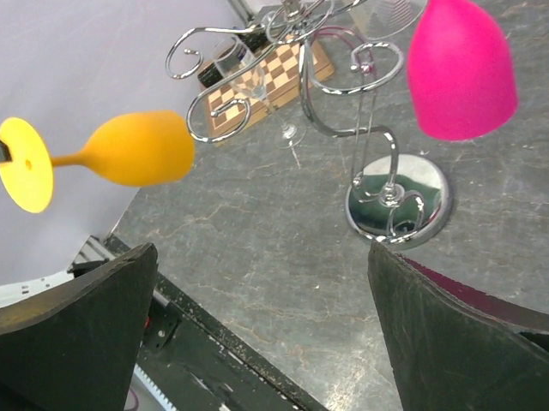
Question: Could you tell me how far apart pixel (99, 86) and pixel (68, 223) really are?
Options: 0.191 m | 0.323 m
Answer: 0.323 m

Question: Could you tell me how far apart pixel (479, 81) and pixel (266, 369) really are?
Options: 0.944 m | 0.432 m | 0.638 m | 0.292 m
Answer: 0.432 m

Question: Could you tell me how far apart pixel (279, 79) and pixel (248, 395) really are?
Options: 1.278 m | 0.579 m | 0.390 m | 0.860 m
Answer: 0.579 m

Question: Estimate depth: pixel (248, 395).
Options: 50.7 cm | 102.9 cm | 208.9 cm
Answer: 50.7 cm

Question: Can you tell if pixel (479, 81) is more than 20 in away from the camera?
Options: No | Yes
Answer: No

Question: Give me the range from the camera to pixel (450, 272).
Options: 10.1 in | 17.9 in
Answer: 17.9 in

